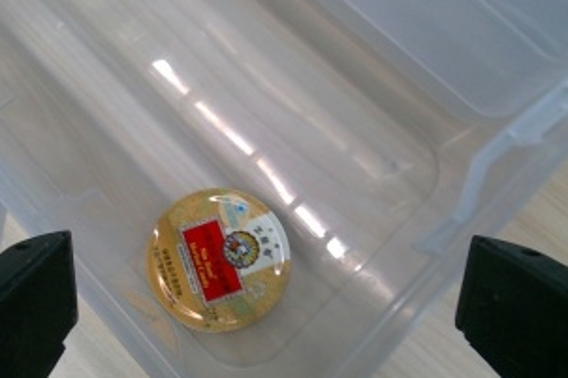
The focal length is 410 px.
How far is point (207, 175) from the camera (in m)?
0.234
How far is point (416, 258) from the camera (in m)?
0.226
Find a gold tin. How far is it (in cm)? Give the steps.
Pixel: (220, 260)
Opposite edges: (218, 189), (218, 331)
Size in the image = 331 - 189 = 142 px
Physical size ≈ 6.9 cm
Distance = focal length * physical size / size in the image = 410 * 6.9 / 142 = 19.9 cm
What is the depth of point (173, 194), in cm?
23.1
